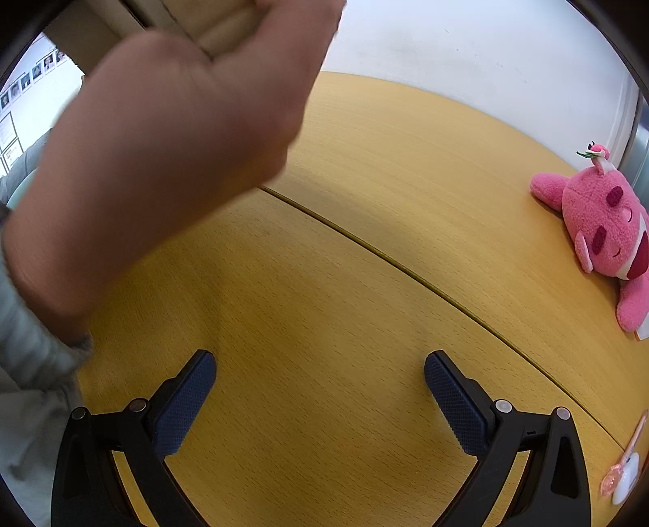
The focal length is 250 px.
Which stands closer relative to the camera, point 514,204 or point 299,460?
point 299,460

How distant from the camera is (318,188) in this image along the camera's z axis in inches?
7.51

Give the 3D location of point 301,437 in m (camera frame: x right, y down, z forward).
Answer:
(-0.009, 0.066, 0.089)

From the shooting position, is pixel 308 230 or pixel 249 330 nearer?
pixel 249 330

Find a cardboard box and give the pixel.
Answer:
(97, 45)

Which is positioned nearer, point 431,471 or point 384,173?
point 431,471

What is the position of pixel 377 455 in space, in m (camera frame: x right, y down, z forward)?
(0.023, 0.074, 0.083)

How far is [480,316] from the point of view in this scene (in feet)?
0.400

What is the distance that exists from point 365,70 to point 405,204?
89.8 centimetres

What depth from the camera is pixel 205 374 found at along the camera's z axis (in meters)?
0.094

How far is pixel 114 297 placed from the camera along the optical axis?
12.9 cm

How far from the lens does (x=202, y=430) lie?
0.088 meters

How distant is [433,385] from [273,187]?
0.180m

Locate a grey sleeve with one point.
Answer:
[28, 377]

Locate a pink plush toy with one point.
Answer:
(604, 227)

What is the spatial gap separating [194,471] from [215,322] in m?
0.079

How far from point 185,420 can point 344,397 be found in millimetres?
67

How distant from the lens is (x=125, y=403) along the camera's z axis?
0.090m

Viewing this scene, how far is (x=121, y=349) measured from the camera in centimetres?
10.8

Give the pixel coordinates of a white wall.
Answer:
(467,49)

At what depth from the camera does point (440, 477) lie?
0.242 feet
